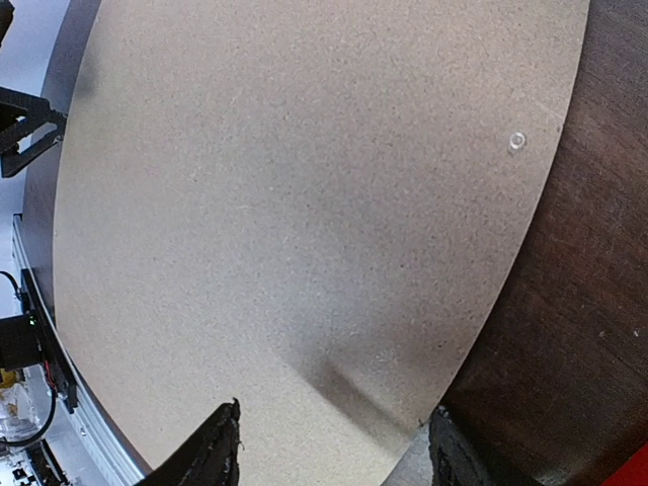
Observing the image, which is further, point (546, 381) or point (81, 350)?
point (81, 350)

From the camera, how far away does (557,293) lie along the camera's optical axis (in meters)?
0.073

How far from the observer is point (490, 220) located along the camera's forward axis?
81 millimetres

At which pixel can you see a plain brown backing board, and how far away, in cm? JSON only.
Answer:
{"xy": [305, 203], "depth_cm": 10.7}

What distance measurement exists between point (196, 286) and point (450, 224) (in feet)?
0.341

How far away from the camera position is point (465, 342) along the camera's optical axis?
0.086 metres

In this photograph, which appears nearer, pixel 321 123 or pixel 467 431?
pixel 467 431

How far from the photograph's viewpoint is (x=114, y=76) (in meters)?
0.168

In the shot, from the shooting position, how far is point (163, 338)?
0.156 m

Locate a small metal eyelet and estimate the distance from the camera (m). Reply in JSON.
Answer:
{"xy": [517, 141], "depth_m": 0.075}

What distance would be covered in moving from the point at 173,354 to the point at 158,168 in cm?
9.1

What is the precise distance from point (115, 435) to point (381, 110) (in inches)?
12.44

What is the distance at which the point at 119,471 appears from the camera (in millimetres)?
237

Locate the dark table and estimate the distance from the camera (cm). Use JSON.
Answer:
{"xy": [582, 304], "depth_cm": 7.0}

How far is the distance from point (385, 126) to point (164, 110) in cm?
10.9

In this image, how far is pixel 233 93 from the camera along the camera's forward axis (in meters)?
0.118

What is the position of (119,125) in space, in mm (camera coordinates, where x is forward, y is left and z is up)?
(164, 119, 66)

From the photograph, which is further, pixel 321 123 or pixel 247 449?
pixel 247 449

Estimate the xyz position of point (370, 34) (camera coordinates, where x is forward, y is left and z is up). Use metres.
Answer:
(0.090, -0.012, 0.062)

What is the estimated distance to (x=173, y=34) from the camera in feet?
0.445
